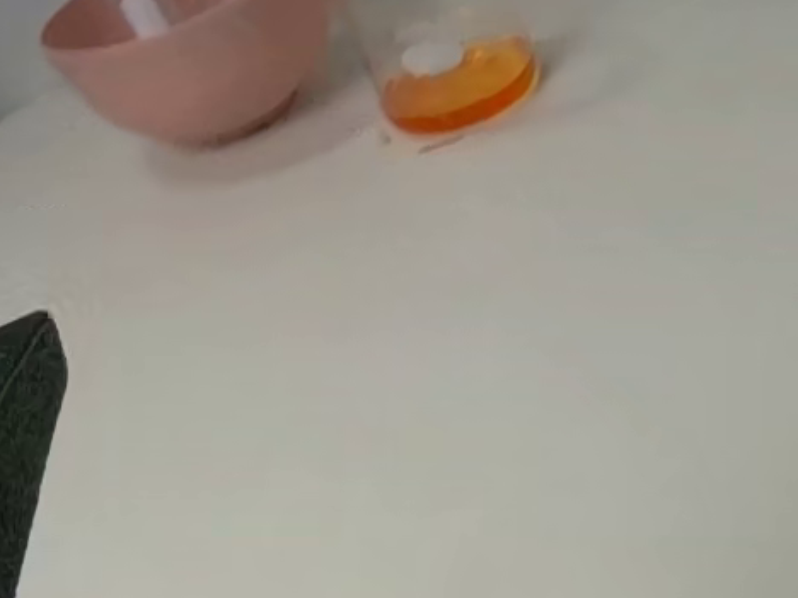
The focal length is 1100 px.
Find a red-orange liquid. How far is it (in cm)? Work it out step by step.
Pixel: (440, 103)
Opposite edges: (391, 120), (534, 55)
Span in pixels = sqrt((534 - 391)^2 + (120 - 55)^2) = 157 px
Physical span: about 7.0 cm
Depth = focal length * physical span / span in pixels = 1100 * 7.0 / 157 = 49.0 cm
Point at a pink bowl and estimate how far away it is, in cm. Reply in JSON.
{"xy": [191, 86], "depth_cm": 50.8}
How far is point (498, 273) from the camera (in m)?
0.391
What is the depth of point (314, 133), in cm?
51.8
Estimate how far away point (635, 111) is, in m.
0.442
